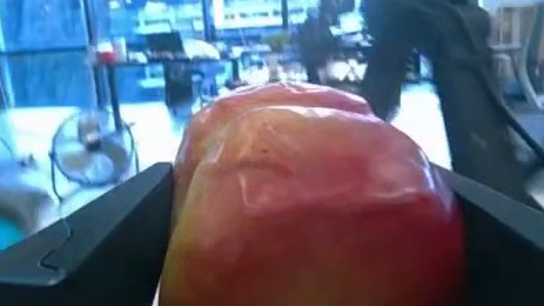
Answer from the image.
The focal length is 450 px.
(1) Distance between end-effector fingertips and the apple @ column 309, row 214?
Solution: 3.6 centimetres
